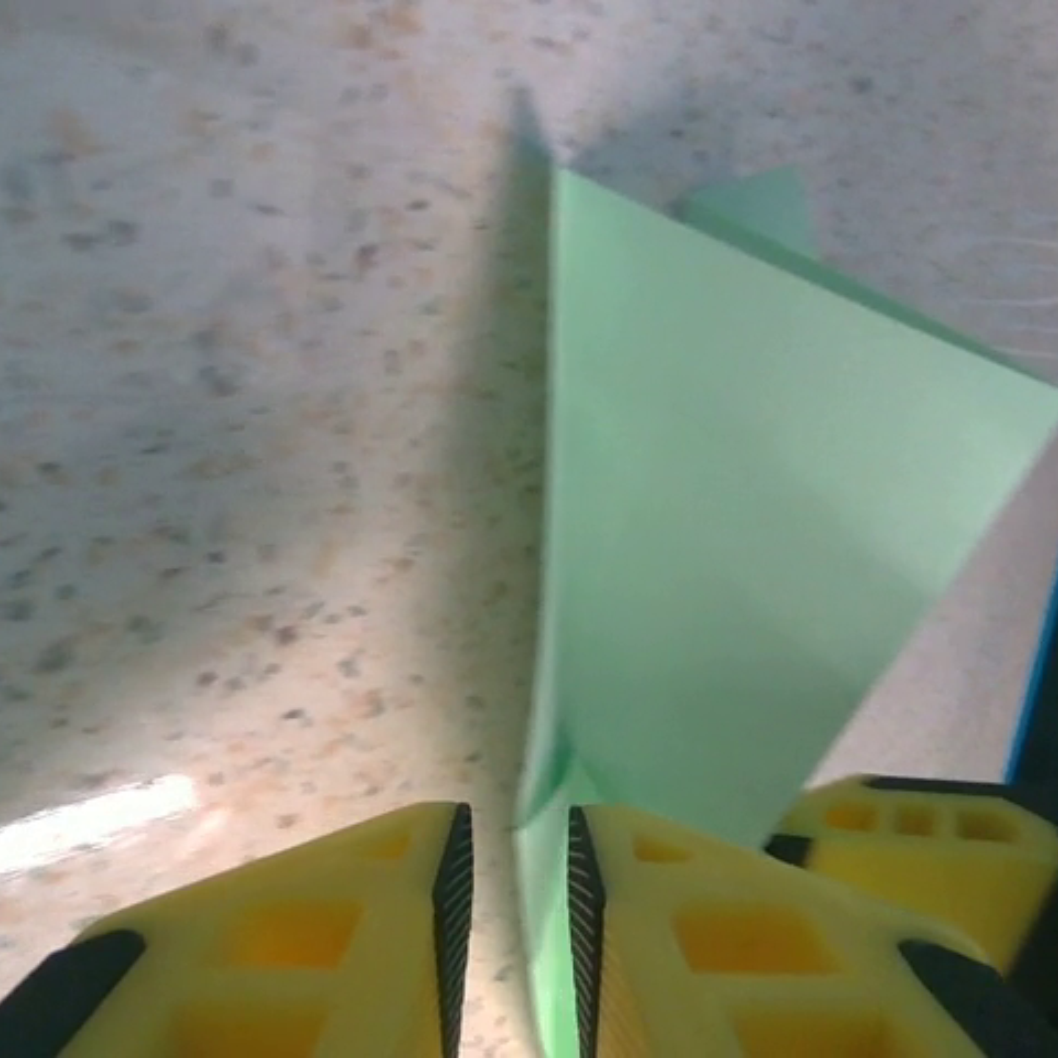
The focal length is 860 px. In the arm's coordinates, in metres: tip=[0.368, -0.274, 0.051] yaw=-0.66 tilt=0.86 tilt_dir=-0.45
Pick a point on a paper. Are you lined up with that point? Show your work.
Paper: at (785, 457)
Spot straight below the gripper: (305, 714)
Error right in the image ≈ 0.061 m
Error up in the image ≈ 0.032 m
Image right, in the arm's axes = (cos(yaw), sin(yaw)) = (cos(-0.66), sin(-0.66)) = (0.790, -0.613)
Image up, in the arm's axes = (-sin(yaw), cos(yaw)) = (0.613, 0.790)
Move = error right × image right + error up × image up = 0.061 × (0.790, -0.613) + 0.032 × (0.613, 0.790) = (0.068, -0.012) m
New position = tip + move = (0.368, -0.274) + (0.068, -0.012) = (0.436, -0.286) m
Length of the move = √(0.068² + (-0.012)²) = 0.069 m
Lined up (within 0.02 m)? 0.069 ≥ 0.02, so no
